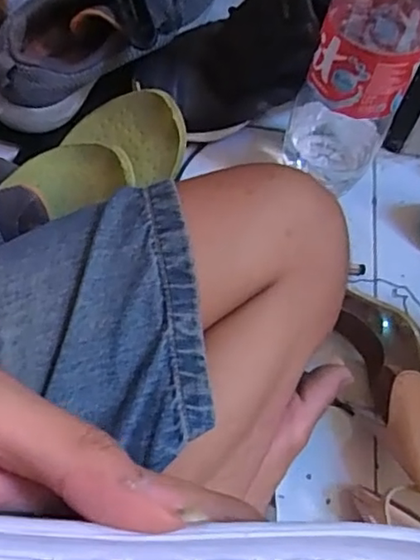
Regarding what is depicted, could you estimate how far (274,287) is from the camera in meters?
0.388

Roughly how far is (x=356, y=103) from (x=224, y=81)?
0.438 feet

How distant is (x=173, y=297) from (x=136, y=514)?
0.738ft

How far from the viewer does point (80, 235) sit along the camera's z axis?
375 mm

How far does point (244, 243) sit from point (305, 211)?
0.045 metres

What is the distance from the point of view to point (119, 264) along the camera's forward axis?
36.6cm

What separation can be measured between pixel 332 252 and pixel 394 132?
0.301 meters

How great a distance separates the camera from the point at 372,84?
47.6cm

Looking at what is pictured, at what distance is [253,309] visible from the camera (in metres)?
0.388

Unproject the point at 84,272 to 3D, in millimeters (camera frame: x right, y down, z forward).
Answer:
(-75, -4, 360)

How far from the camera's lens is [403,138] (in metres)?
0.650

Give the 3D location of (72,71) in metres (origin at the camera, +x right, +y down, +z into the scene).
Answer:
(-0.121, -0.184, 0.524)

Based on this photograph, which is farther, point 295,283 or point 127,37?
point 127,37

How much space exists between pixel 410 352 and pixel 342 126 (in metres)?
0.242

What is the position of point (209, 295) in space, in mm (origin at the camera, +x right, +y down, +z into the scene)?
(-1, 10, 389)

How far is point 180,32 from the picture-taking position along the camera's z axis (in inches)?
24.18

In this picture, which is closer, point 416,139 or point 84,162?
point 84,162

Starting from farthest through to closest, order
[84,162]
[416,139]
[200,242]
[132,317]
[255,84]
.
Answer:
[416,139] > [255,84] > [84,162] > [200,242] > [132,317]

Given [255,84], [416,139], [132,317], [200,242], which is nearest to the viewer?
[132,317]

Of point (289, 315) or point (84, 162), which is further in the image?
point (84, 162)

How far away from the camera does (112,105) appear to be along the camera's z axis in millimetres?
465

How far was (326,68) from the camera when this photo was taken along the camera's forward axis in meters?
0.490

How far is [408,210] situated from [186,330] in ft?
1.167
